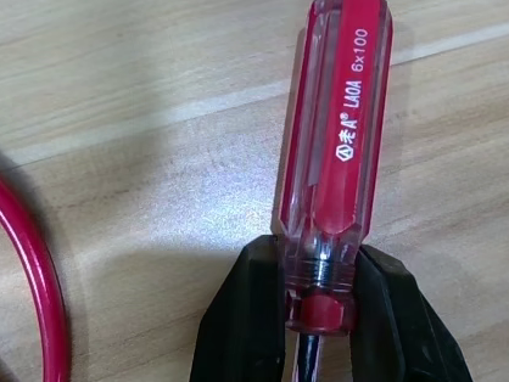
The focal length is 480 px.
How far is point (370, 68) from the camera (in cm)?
10.8
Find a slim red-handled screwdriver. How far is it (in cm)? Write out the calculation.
Location: (334, 122)
Edge pixels: (283, 189), (371, 200)
Apparent size = √((371 − 283)² + (200 − 189)²) = 89 px
Physical size ≈ 2.1 cm
Depth = focal length × physical size / apparent size = 480 × 2.1 / 89 = 11.3 cm
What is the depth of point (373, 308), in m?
0.098
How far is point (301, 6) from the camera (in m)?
0.129
